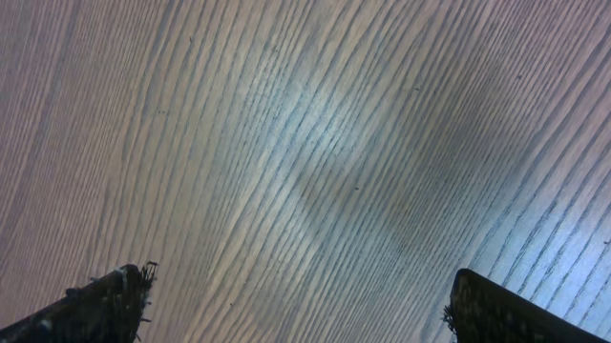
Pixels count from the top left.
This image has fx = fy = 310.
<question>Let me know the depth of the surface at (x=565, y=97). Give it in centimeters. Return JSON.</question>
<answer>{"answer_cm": 19.1}</answer>
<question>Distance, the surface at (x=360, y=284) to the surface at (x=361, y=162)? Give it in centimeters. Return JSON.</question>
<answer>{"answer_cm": 9.2}</answer>
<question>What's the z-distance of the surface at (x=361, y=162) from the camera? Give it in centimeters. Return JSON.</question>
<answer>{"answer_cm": 22.2}</answer>
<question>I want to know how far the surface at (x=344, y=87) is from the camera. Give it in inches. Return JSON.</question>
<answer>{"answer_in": 8.6}</answer>
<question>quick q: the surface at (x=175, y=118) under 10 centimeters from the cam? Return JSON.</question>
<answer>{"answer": false}</answer>
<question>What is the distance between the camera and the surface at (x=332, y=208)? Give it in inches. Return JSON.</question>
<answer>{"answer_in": 9.1}</answer>
